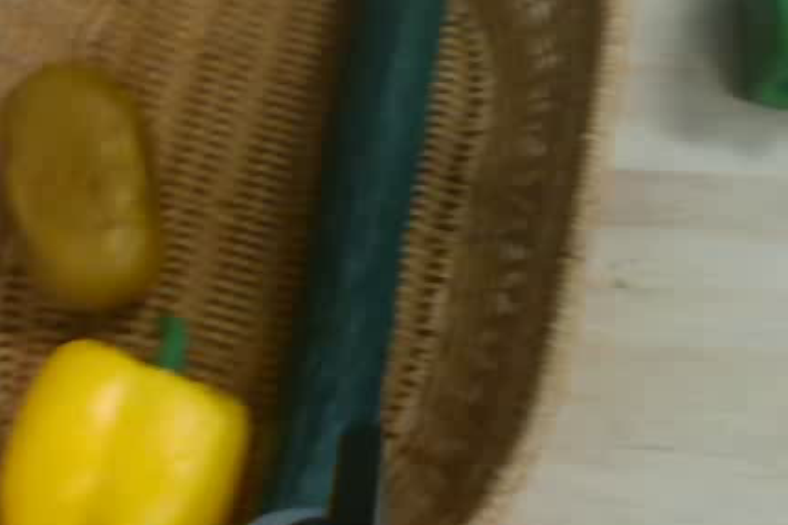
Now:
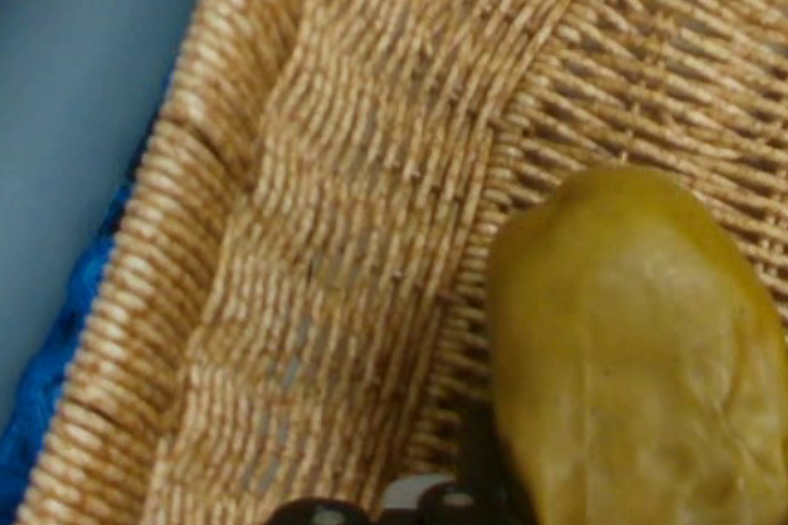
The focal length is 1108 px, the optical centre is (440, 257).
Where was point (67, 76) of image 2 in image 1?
out of view
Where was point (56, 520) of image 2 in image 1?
out of view
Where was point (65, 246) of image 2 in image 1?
out of view
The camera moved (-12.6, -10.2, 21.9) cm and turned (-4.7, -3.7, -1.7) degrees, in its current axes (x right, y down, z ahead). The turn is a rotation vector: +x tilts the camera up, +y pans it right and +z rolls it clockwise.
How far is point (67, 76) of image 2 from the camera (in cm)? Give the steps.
In image 1: out of view, so can't triangulate
Estimated depth ≈ 46.6 cm
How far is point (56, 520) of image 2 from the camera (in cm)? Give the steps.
In image 1: out of view, so can't triangulate
Estimated depth ≈ 15.9 cm
